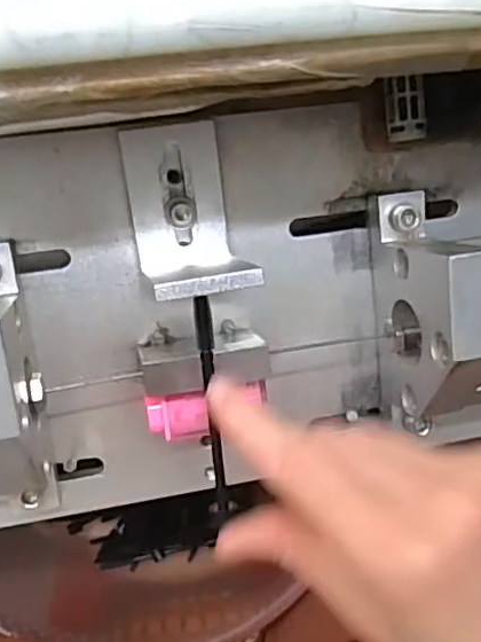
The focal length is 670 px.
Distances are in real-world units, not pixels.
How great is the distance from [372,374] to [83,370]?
128mm

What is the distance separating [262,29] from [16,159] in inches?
4.78

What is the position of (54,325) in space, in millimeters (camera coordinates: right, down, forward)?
(-76, 2, 271)

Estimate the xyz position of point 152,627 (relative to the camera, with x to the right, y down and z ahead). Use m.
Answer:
(-0.069, 0.239, 0.522)

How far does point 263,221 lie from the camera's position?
0.28 metres

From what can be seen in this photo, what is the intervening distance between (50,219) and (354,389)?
5.92 inches

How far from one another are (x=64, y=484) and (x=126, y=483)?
26mm

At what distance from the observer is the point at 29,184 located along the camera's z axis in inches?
10.22

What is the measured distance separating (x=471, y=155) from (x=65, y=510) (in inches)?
9.15

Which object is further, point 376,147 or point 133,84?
point 376,147

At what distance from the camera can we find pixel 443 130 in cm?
28.5

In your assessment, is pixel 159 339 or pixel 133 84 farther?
pixel 159 339

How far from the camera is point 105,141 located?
257mm

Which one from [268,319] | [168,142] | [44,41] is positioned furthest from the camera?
[268,319]

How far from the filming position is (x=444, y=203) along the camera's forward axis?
0.30 m

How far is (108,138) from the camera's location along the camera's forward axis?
0.26 metres

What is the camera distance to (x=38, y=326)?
0.883 feet

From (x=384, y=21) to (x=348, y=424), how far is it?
0.564 ft

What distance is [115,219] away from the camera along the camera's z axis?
0.872 feet

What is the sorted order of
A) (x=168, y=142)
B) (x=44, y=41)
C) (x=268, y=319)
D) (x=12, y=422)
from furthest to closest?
(x=268, y=319), (x=168, y=142), (x=12, y=422), (x=44, y=41)

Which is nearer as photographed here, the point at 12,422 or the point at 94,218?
the point at 12,422

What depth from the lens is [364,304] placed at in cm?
29.7

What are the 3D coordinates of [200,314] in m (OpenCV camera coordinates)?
(-0.015, -0.002, 0.252)
